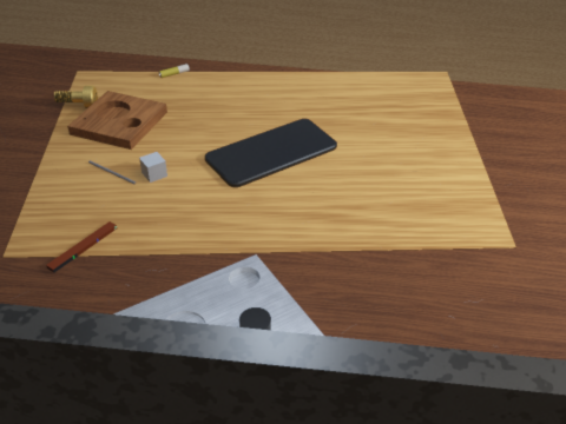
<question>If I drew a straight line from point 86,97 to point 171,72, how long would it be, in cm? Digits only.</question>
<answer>13.9</answer>
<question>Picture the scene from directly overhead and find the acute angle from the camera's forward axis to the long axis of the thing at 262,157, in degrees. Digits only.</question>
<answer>57</answer>
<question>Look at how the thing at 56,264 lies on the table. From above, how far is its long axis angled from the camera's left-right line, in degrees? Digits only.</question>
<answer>53</answer>
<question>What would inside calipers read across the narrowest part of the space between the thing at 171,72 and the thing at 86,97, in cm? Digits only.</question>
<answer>9.9</answer>
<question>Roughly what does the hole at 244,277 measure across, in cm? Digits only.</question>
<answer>3.1</answer>
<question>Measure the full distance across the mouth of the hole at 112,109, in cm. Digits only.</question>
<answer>4.5</answer>
